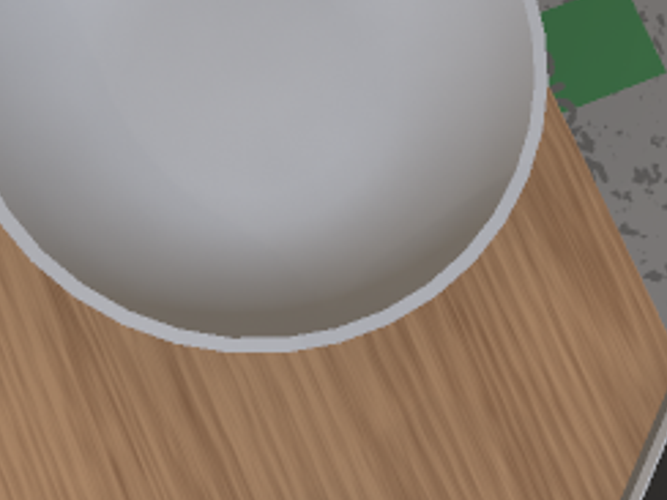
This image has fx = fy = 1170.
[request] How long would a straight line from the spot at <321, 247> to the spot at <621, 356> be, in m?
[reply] 0.075 m.
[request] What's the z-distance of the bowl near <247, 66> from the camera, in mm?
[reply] 267 mm.
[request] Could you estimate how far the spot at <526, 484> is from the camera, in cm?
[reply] 26.5 cm.
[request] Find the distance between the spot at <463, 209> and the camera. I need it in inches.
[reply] 10.0 in.
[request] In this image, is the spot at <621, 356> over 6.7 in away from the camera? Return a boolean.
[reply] True
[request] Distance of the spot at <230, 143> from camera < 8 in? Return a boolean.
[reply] False
